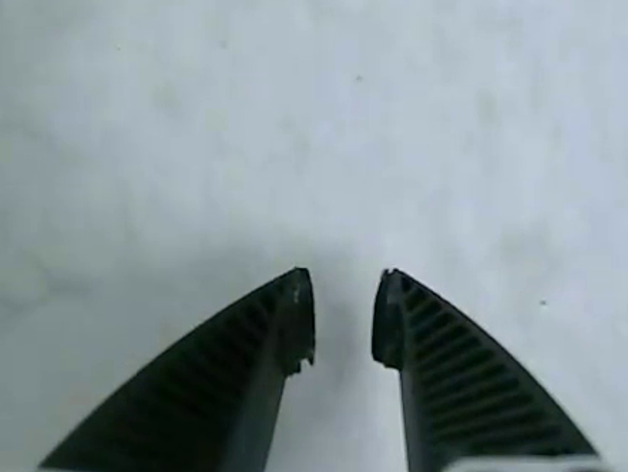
Q: Seen from the camera, which is farther off, the spot at (x=56, y=267) or the spot at (x=202, y=457)? Return JSON.
A: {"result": "spot at (x=56, y=267)"}
Q: How much is the distance from the spot at (x=402, y=32) to the spot at (x=386, y=86) (inches)? Return JSON.
A: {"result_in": 0.5}
Q: What's the camera's distance to the spot at (x=26, y=119) (inches)? Return JSON.
A: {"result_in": 6.0}
Q: Looking at this photo, what's the depth of the spot at (x=513, y=375) (inches)? Return JSON.
A: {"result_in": 3.9}
Q: What is the true 3D distance from the spot at (x=202, y=457) to the spot at (x=513, y=375) (inches)? Return JSON.
A: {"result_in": 1.9}
Q: what is distance of the spot at (x=386, y=86) to the camera
Give it in inches. Return JSON.
A: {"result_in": 5.8}
Q: Need depth of the spot at (x=402, y=32) from the camera. Give it in inches. Return JSON.
A: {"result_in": 5.8}
